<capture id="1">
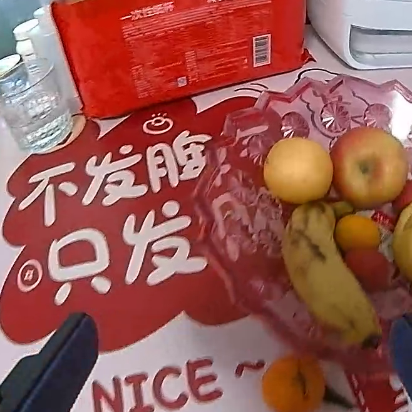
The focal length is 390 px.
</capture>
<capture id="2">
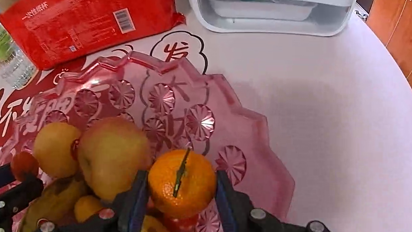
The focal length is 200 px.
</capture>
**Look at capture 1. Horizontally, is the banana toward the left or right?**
right

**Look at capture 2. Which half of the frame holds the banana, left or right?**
left

